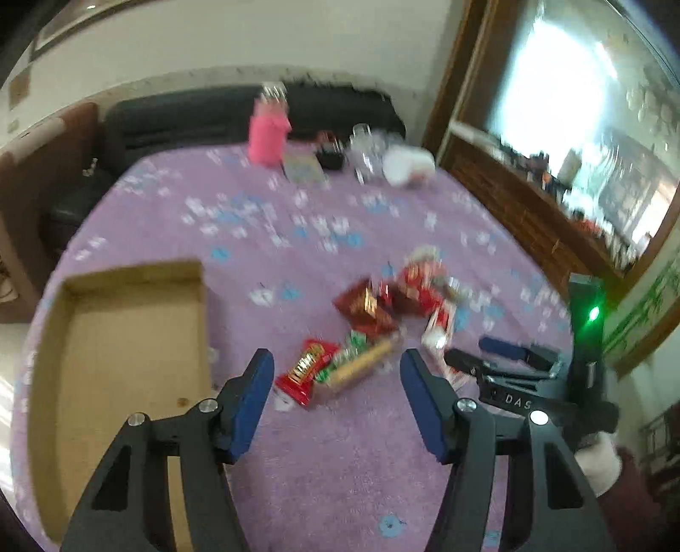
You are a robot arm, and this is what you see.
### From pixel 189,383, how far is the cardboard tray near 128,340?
Approximately 8.9cm.

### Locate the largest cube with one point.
I can't tell, because I don't see any largest cube.

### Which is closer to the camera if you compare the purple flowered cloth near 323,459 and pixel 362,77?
The purple flowered cloth near 323,459 is nearer the lens.

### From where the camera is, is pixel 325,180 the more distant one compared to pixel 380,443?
yes

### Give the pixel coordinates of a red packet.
307,373

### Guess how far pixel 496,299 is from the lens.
Maybe 37.1cm.

